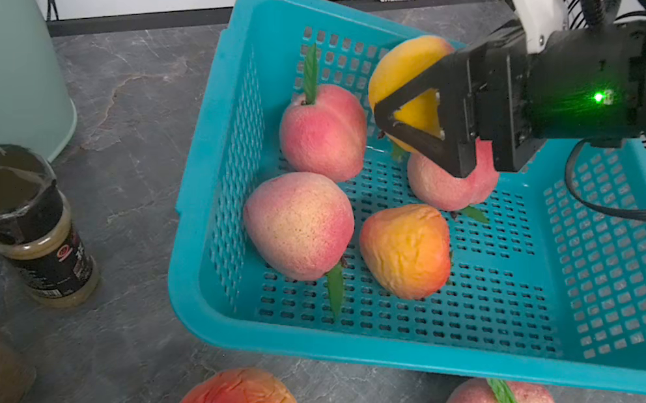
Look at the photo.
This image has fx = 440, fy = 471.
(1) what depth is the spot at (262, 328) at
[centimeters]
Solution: approximately 20 cm
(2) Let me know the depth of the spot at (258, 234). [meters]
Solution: approximately 0.29 m
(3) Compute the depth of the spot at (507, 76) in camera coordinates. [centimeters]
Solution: approximately 23 cm
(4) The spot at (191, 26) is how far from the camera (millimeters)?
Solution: approximately 463 mm
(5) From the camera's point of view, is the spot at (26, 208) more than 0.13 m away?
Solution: yes
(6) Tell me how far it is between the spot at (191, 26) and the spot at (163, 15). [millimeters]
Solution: approximately 44 mm
